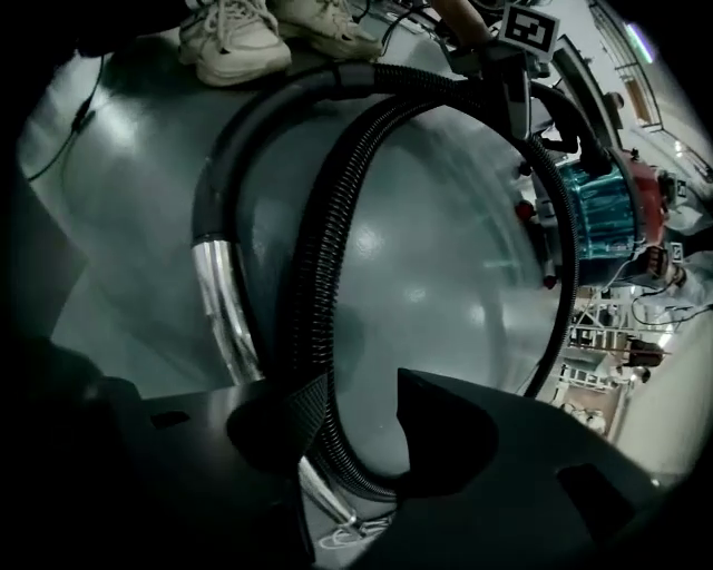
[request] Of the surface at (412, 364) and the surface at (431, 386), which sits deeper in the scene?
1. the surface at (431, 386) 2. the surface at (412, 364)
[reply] 2
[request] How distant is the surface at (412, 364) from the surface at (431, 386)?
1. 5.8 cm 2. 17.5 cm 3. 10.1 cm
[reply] 3
